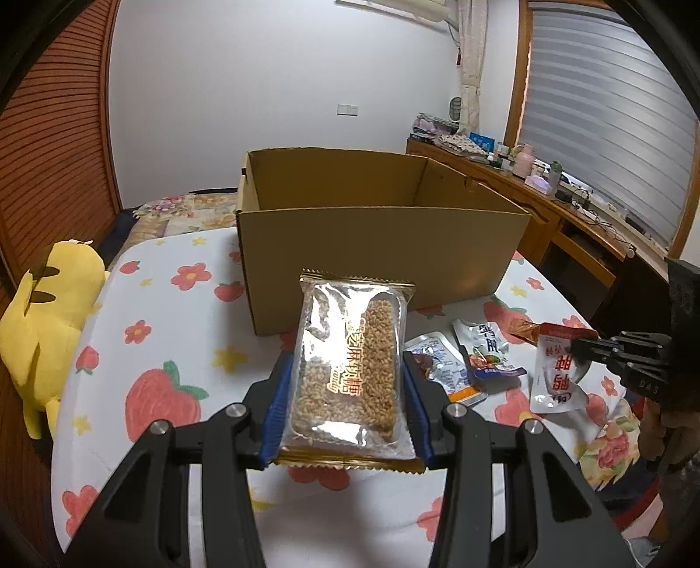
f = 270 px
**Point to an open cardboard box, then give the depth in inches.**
(372, 236), 8 inches

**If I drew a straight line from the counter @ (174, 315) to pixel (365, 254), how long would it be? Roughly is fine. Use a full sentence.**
The straight-line distance between the counter @ (174, 315) and pixel (365, 254) is 8 inches.

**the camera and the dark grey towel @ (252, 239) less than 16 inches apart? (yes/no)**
The camera can't see the dark grey towel from here.

